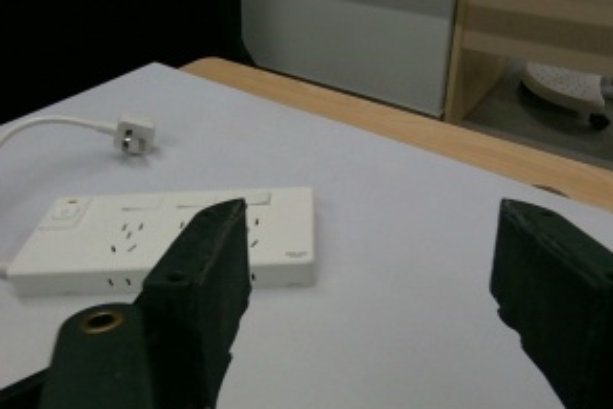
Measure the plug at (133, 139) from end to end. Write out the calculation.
Real size ≈ 3.8 cm
Opposite edges: (131, 154), (137, 117)
Size in the image = √((137 − 131)² + (154 − 117)²) = 37 px
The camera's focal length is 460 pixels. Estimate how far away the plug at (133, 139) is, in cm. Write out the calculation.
Distance = focal length × real size ÷ size in the image = 460 × 3.8 ÷ 37 = 47.2 cm
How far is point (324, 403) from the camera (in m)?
0.256
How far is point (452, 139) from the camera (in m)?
0.509
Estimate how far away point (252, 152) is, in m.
0.465
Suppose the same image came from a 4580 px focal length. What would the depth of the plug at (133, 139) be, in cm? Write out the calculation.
Distance = focal length × real size ÷ size in the image = 4580 × 3.8 ÷ 37 = 470.4 cm
